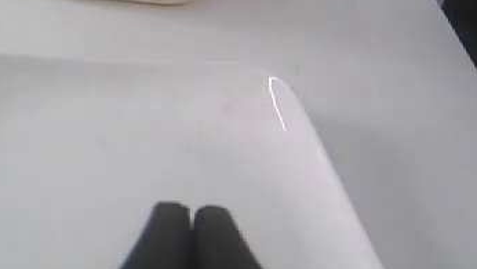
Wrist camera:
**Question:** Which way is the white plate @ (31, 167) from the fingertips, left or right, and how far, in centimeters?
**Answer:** 7.9 centimetres left, roughly.

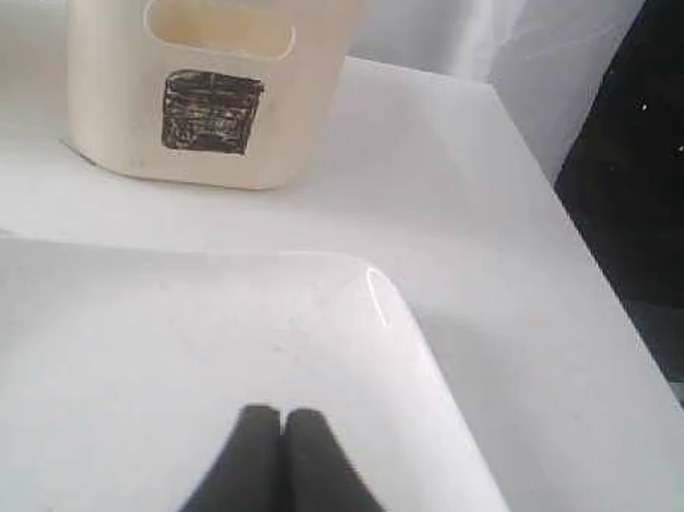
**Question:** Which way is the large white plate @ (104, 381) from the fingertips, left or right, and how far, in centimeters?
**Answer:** 7.8 centimetres left, roughly.

